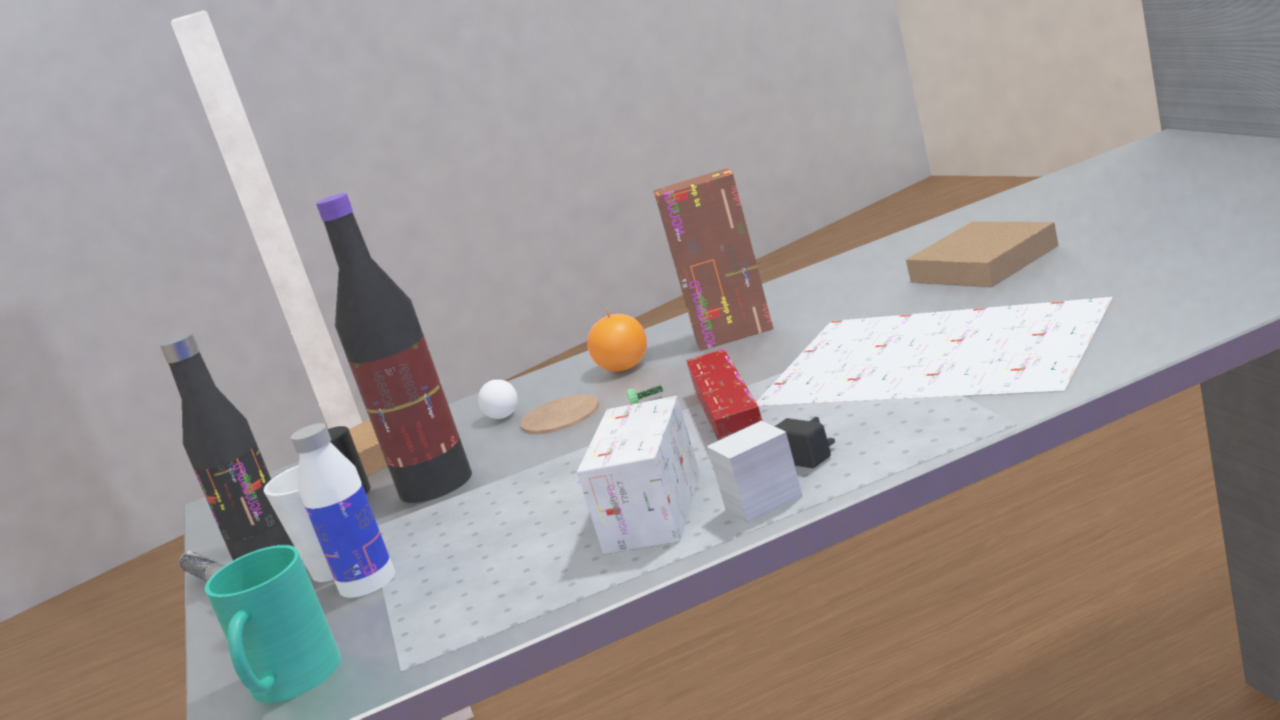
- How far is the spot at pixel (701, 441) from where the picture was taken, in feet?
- approx. 4.0 ft
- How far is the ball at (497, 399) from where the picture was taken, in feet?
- approx. 4.6 ft
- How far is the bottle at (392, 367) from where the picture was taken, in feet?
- approx. 4.0 ft
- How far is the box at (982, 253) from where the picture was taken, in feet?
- approx. 4.6 ft
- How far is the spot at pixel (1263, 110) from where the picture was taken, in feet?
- approx. 5.3 ft
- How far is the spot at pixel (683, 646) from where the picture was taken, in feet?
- approx. 8.7 ft
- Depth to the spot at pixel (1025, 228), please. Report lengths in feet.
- approx. 4.8 ft
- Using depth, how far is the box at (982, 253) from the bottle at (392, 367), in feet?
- approx. 2.1 ft
